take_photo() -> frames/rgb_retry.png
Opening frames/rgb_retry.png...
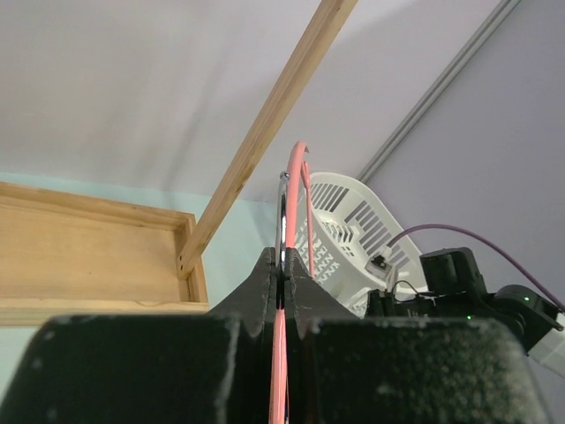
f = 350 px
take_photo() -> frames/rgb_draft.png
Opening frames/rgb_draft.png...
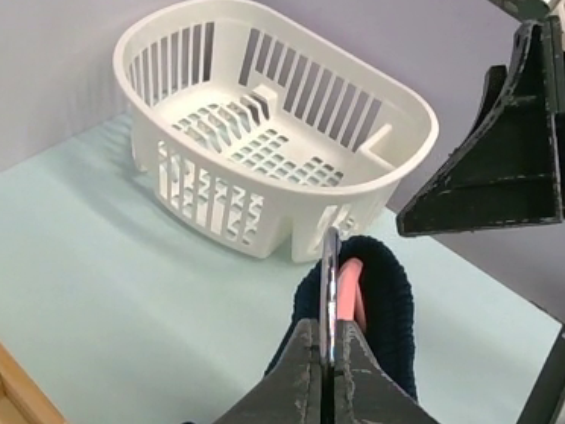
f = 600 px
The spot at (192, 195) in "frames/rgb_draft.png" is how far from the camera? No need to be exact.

The camera is 757 millimetres from the spot at (192, 195) in "frames/rgb_draft.png".

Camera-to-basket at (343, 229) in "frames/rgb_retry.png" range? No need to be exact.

Approximately 1085 millimetres.

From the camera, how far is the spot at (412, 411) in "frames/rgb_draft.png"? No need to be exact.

Looks like 86 millimetres.

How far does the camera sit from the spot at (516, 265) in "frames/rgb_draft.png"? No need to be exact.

Estimated at 878 millimetres.

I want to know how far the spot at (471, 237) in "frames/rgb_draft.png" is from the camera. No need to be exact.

Close to 899 millimetres.

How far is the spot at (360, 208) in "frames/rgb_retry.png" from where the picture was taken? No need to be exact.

Estimated at 1079 millimetres.

